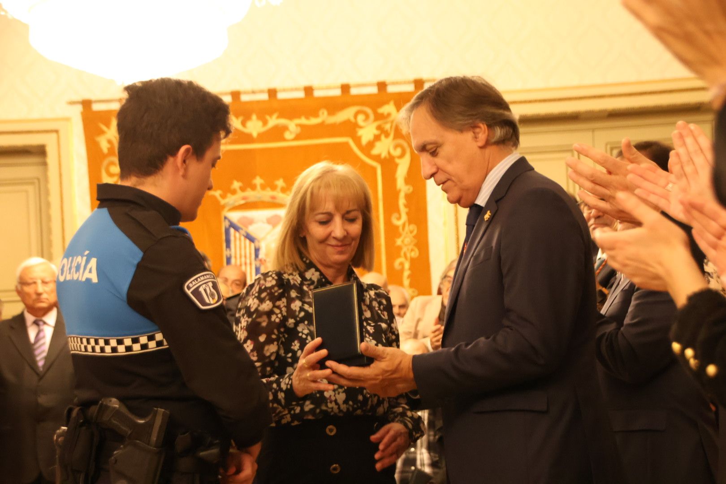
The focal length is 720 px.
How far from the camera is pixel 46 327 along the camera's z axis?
16.5 ft

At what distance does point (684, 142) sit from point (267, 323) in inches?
53.8

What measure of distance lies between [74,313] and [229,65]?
548 centimetres

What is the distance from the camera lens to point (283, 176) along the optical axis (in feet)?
22.2

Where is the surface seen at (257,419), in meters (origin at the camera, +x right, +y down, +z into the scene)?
(-0.27, 0.45, 1.83)

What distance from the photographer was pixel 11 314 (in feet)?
22.6

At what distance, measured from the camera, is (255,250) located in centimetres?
678

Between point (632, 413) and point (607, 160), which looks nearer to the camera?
point (607, 160)

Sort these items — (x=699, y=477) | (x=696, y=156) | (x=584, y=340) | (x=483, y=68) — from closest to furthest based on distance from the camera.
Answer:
(x=696, y=156)
(x=584, y=340)
(x=699, y=477)
(x=483, y=68)

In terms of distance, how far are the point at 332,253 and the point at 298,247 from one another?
134 mm

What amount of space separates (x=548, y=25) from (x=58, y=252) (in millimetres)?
5054

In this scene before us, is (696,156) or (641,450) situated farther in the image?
(641,450)

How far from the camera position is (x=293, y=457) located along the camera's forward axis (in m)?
2.34

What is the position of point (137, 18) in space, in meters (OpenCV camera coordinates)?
(-1.45, -1.44, 4.64)

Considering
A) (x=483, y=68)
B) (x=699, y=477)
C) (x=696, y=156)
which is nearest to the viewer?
(x=696, y=156)

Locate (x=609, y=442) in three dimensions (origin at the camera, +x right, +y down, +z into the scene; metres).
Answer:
(0.62, 0.51, 1.83)

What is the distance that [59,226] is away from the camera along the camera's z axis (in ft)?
22.4

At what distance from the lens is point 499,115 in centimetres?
210

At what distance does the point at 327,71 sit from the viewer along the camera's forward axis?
271 inches

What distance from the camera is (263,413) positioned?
1848mm

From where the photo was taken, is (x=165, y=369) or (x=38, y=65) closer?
(x=165, y=369)

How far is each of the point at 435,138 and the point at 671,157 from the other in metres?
0.68

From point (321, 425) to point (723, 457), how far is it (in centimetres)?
121
